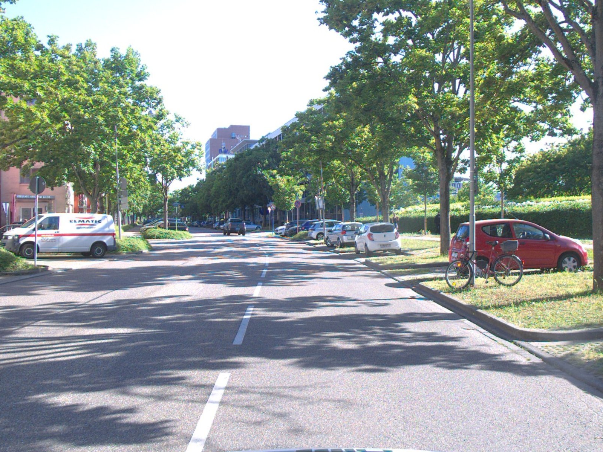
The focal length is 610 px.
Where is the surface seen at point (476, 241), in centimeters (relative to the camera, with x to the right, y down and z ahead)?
(388, 33, 1344)

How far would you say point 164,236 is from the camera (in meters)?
53.9

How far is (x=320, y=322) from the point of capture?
9.49m

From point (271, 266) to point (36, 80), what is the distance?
9.36 m

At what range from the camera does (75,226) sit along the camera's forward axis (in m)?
27.7

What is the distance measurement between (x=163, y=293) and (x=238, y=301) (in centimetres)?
259

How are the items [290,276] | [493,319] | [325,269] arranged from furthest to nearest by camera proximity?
[325,269] > [290,276] > [493,319]

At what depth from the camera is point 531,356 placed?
287 inches

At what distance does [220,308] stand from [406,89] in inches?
448

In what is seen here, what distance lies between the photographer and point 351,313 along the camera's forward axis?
34.7 feet

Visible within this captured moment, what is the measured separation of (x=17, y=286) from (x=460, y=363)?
13.0m

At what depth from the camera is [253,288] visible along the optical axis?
1424 cm

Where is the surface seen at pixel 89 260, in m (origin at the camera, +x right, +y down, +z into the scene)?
(-9.09, 1.42, 26.27)

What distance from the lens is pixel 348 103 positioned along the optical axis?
21081 millimetres

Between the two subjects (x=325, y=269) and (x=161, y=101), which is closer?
(x=325, y=269)

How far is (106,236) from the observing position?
28544 millimetres

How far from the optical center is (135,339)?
8272mm

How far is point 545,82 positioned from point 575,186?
1769 inches

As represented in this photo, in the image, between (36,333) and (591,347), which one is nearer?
(591,347)

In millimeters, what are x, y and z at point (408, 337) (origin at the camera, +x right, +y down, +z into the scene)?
(1469, 1459, 8336)

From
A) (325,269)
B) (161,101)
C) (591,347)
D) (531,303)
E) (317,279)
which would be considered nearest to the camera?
(591,347)

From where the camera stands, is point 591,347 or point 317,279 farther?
point 317,279

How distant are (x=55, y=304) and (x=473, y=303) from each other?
8.17 meters
